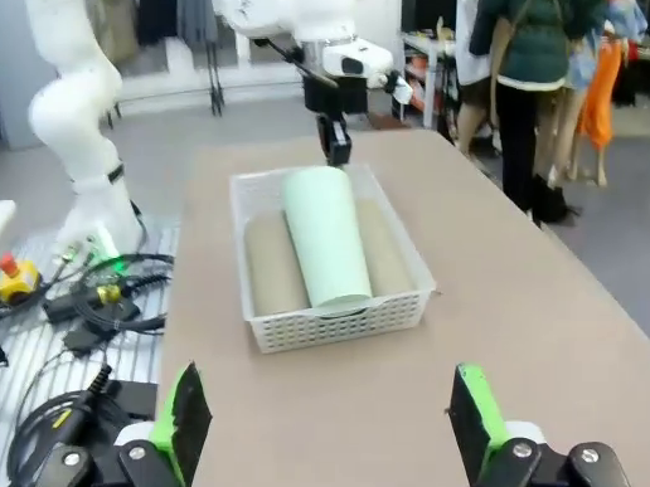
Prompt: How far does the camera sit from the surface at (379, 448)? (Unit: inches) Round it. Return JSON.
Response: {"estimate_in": 16}

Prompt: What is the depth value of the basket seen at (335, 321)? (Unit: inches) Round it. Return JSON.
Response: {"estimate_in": 19}

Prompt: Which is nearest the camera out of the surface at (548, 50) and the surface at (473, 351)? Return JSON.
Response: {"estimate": "surface at (473, 351)"}

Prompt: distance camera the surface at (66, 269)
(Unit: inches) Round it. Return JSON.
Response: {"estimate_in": 32}

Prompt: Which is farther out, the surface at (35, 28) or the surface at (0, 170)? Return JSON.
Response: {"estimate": "surface at (0, 170)"}

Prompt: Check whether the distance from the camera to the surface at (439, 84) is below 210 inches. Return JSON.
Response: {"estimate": true}

